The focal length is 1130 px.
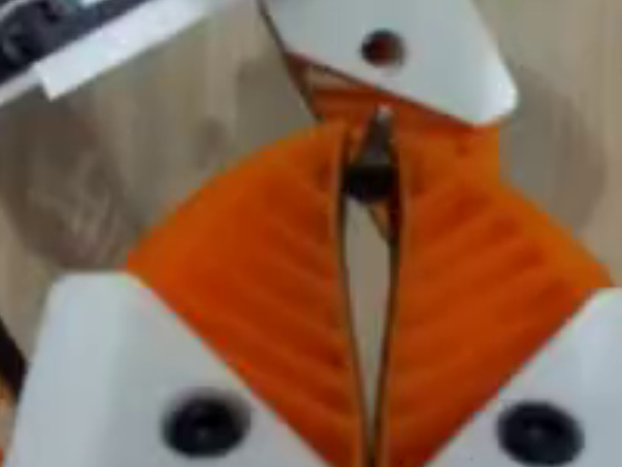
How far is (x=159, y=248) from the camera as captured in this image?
17.0 centimetres

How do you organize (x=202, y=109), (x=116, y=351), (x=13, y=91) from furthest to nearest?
(x=202, y=109), (x=13, y=91), (x=116, y=351)

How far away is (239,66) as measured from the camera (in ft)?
1.379

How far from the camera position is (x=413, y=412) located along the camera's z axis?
0.153 m

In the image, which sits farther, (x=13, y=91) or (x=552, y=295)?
(x=13, y=91)

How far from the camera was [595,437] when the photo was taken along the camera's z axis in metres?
0.140

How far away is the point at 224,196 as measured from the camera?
0.578 ft

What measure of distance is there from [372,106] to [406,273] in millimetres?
82

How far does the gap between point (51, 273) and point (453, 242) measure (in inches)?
11.78

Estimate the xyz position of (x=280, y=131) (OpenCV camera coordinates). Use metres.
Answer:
(-0.012, -0.039, 0.428)

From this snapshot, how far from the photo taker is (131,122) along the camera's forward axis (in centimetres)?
42.7

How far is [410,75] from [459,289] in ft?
0.281

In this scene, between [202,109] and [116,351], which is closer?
[116,351]

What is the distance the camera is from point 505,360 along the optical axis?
158mm

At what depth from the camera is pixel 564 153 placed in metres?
0.429

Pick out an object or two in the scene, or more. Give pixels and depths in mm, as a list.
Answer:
- black holder (20,13): 218 mm

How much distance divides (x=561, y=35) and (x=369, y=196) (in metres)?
0.252

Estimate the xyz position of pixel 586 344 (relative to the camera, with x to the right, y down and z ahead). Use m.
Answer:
(0.037, 0.015, 0.154)
